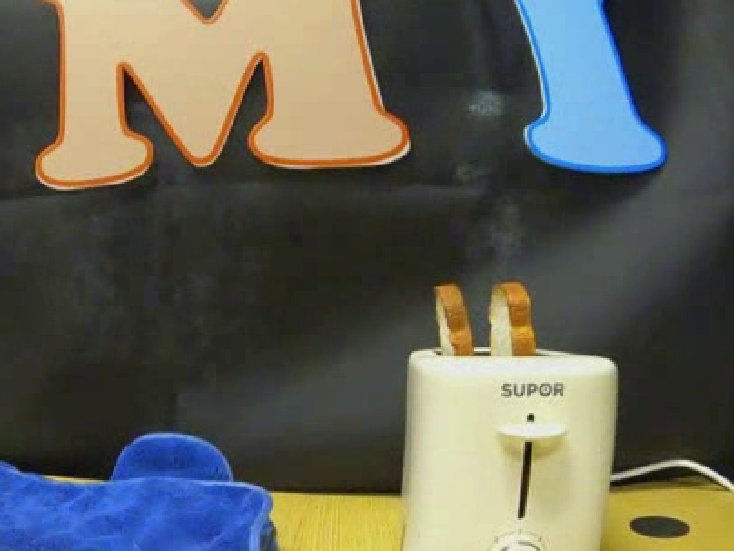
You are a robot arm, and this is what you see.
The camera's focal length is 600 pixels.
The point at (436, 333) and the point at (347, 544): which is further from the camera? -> the point at (436, 333)
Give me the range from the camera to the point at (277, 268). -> about 56.5 cm
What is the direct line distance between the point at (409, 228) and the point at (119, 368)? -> about 33.9 cm
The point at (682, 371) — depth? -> about 55.1 cm
